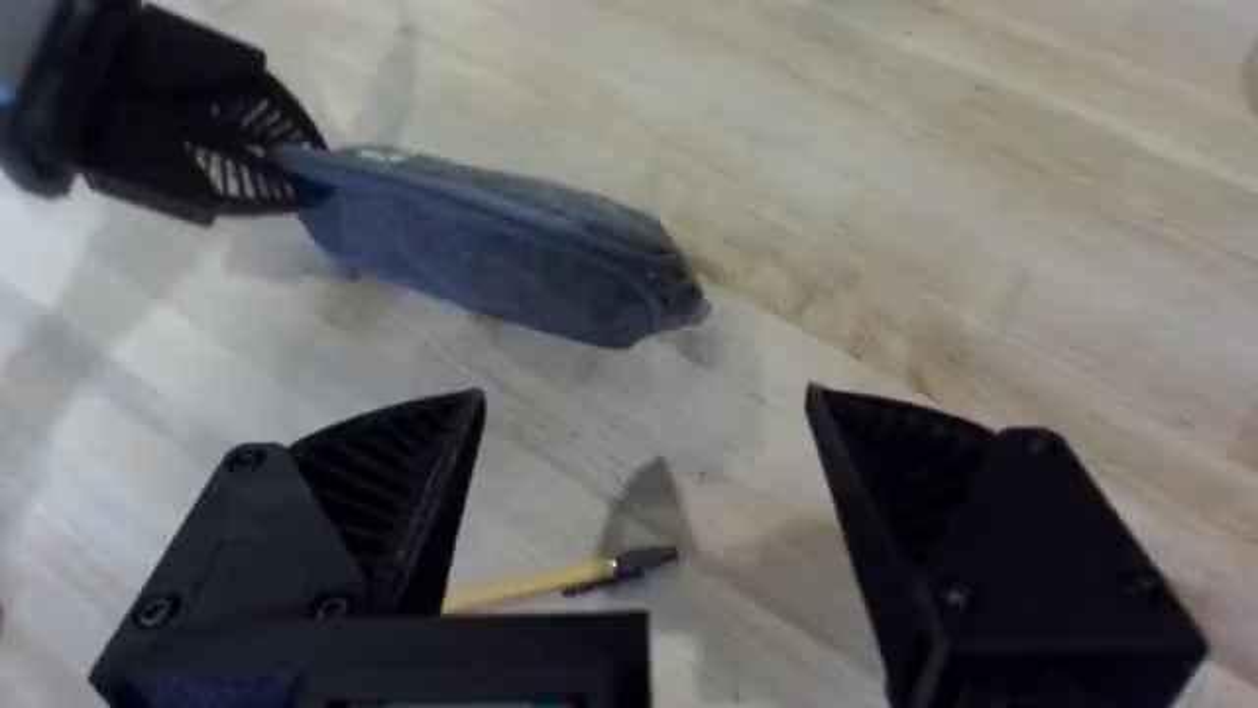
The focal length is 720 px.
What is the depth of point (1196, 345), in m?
0.364
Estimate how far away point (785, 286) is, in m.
0.402
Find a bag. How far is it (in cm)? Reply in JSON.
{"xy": [517, 246], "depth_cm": 34.6}
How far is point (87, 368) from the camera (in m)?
0.456
